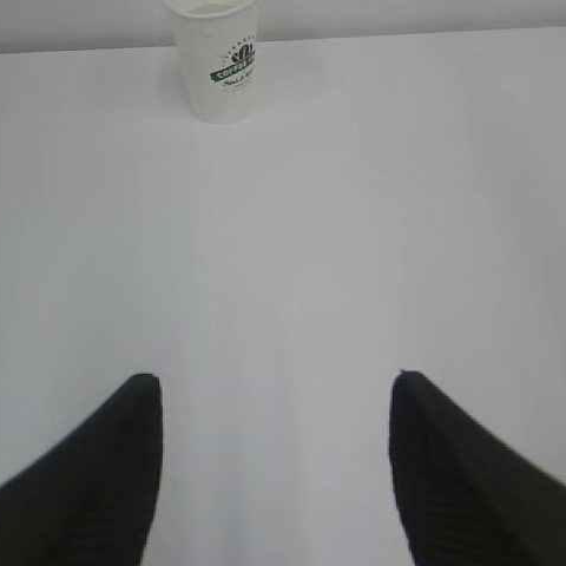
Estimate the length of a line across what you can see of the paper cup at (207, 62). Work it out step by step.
Actual size ≈ 6.7 cm
Edge pixels: (179, 62), (256, 62)
Apparent size = 256 − 179 = 77 px
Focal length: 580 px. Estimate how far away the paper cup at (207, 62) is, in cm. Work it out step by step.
Distance = focal length × actual size ÷ apparent size = 580 × 6.7 ÷ 77 = 50.5 cm
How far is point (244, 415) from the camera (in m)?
0.366
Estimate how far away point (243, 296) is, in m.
0.424
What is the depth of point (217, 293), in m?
0.427
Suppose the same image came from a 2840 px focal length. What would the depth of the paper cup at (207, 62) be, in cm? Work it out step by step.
Distance = focal length × actual size ÷ apparent size = 2840 × 6.7 ÷ 77 = 247.1 cm
